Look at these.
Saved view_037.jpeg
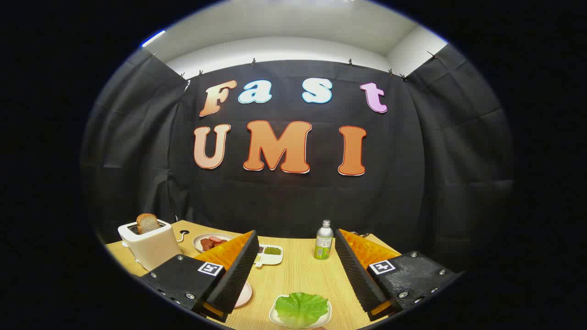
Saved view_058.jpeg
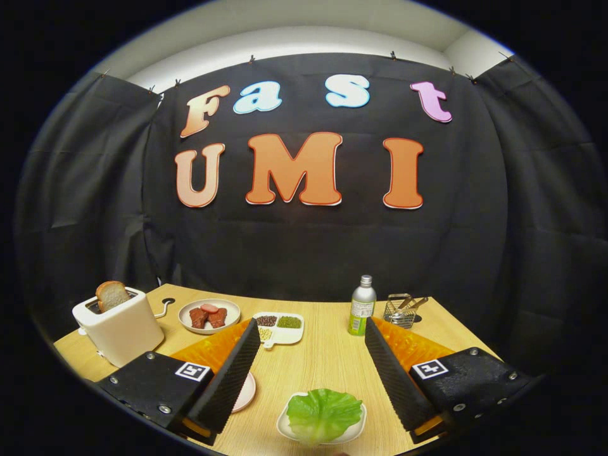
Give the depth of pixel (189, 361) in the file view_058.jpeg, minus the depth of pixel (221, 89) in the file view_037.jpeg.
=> -79.4 centimeters
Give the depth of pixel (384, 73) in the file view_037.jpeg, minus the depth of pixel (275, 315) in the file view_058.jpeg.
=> 22.9 centimeters
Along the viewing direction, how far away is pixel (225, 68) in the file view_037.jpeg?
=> ~86.3 centimeters
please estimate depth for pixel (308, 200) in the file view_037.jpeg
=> ~79.7 centimeters
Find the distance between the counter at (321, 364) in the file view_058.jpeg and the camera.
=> ~36.2 centimeters
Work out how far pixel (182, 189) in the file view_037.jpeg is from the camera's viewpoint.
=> ~88.8 centimeters
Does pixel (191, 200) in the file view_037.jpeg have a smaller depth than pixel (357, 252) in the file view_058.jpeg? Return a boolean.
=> False
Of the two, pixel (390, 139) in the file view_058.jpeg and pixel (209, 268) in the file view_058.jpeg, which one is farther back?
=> Pixel (209, 268) in the file view_058.jpeg
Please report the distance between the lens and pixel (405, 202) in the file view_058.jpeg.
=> ~70.9 centimeters
